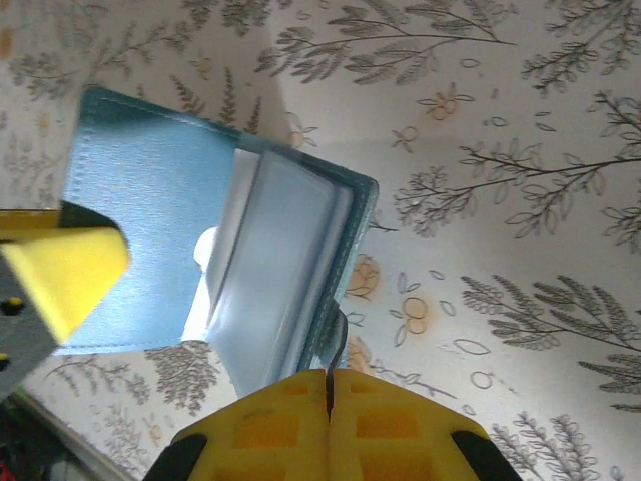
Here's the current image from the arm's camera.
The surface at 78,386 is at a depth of 26.5 cm.
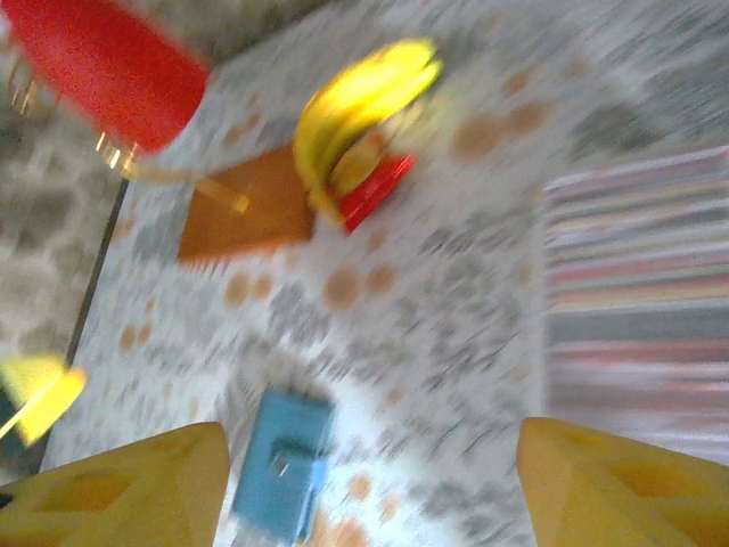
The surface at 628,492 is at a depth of 6.1 cm.
